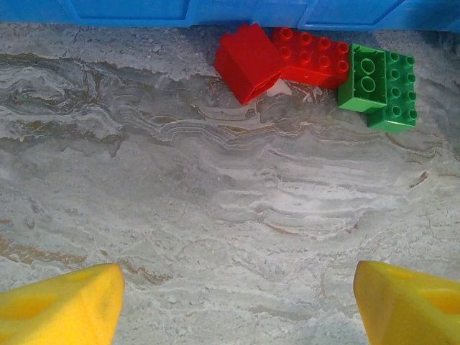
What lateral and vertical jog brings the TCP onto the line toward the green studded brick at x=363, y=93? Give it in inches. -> 4 right and 1 up
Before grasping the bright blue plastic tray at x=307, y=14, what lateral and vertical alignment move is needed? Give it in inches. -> 2 right and 3 up
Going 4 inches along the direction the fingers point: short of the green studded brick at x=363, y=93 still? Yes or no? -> yes
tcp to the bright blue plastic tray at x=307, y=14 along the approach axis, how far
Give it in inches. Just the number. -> 6
